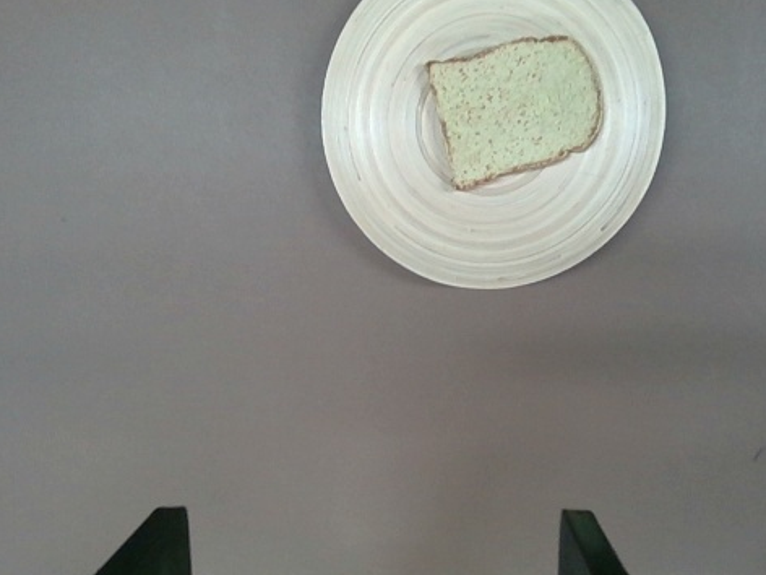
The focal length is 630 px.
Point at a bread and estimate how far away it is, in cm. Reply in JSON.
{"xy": [518, 103], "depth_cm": 56.1}
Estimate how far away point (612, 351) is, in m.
0.638
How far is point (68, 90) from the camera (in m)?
0.601
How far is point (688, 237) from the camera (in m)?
0.611
